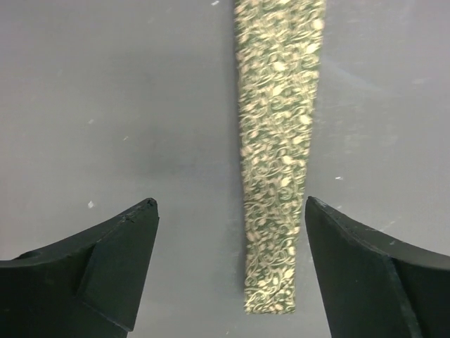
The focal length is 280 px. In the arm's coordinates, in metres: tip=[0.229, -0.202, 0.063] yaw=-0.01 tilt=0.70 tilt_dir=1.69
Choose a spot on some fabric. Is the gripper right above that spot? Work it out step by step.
Fabric: at (278, 32)
Where the gripper would land: (239, 184)
Offset right in the picture ~ 0.027 m
Offset up in the picture ~ 0.101 m
Picture right, in the arm's axes = (cos(yaw), sin(yaw)) = (cos(-0.01), sin(-0.01)) = (1.000, -0.010)
Picture up, in the arm's axes = (-sin(yaw), cos(yaw)) = (0.010, 1.000)
Move = offset right * picture right + offset up * picture up = 0.027 * (1.000, -0.010) + 0.101 * (0.010, 1.000) = (0.028, 0.101) m
New position = tip + move = (0.229, -0.202) + (0.028, 0.101) = (0.257, -0.101) m
Distance to move = sqrt(0.028**2 + 0.101**2) = 0.105 m
Lined up (within 0.02 m)? 0.105 >= 0.02, so no
